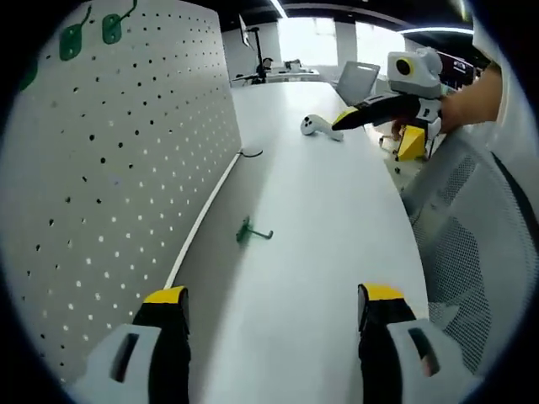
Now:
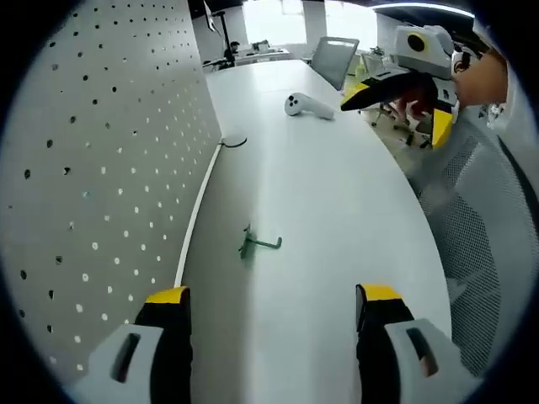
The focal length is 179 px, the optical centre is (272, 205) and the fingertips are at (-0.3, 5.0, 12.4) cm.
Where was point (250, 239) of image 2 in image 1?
[247, 228]
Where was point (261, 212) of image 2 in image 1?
[262, 207]
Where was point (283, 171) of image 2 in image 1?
[287, 180]
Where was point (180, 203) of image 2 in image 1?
[190, 204]
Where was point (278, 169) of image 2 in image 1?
[283, 178]
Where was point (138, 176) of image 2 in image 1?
[157, 176]
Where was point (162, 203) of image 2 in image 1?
[174, 200]
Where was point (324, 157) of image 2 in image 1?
[326, 173]
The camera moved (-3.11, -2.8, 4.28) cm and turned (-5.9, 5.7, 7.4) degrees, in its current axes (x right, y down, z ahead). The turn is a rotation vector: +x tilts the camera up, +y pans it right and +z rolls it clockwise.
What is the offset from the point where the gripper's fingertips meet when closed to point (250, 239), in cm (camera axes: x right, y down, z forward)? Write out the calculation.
In image 1: (247, 228)
Lens distortion: small
Corrected for the turn = (247, 228) rotated by (5.9, -5.7, -7.4) degrees = (231, 214)
Shift in y = 214 - 239 = -25 px
Pixels from centre = 214 - 205 = 9 px
Depth = (focal length * move down - pixels from centre * move ahead) / shift = (179 * (-2.8) - 9 * 4.28) / (-25) = (-501.2 - 38.52) / (-25) = -539.72 / (-25) = 21.6 cm
Right of the camera = (x - centre x) * depth / focal length = (250 - 272) * 21.6 / 179 = -2.7 cm
Down from the camera = (y - centre y) * depth / focal length = (239 - 205) * 21.6 / 179 = 4.1 cm
Offset = (right, down, depth) - fingertips = (-2.7, 4.1, 21.6) - (-0.3, 5.0, 12.4) = (-2.4, -0.9, 9.2) cm
Between the fingers? no
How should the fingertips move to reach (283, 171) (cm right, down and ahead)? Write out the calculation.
In image 1: (287, 180)
Lens distortion: small
Corrected for the turn = (287, 180) rotated by (5.9, -5.7, -7.4) degrees = (265, 160)
Shift in x = 265 - 283 = -18 px
Pixels from centre = 265 - 272 = -7 px
Depth = (focal length * move right - pixels from centre * move ahead) / shift = (179 * (-3.11) - (-7) * 4.28) / (-18) = (-556.69 - (-29.96)) / (-18) = -526.73 / (-18) = 29.3 cm
Right of the camera ~ 1.9 cm
Down from the camera ~ -5.7 cm
Offset = (right, down, depth) - fingertips = (1.9, -5.7, 29.3) - (-0.3, 5.0, 12.4) = (2.2, -10.7, 16.9) cm
Between the fingers? no
